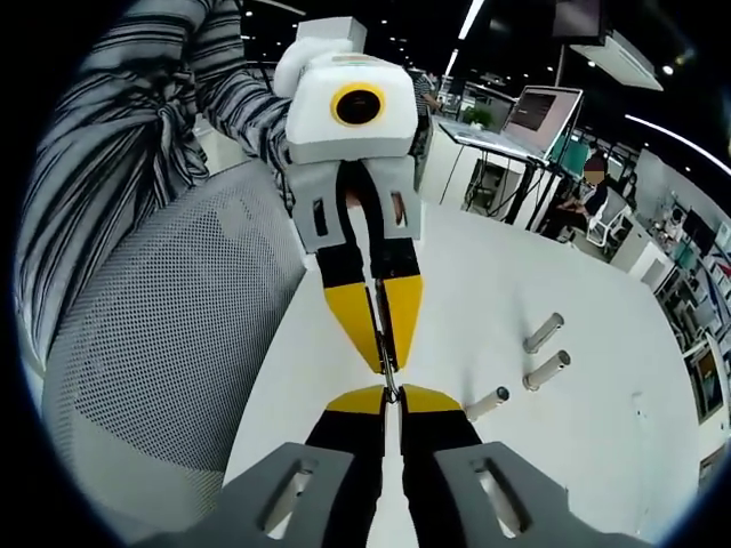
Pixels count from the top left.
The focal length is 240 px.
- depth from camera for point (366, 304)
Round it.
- 11 cm.
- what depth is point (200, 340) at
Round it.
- 17 cm.
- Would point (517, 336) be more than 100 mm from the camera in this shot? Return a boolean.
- True
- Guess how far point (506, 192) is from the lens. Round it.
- 185 cm.
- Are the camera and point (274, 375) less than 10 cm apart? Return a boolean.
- False
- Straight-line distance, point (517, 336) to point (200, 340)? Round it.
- 37 cm.
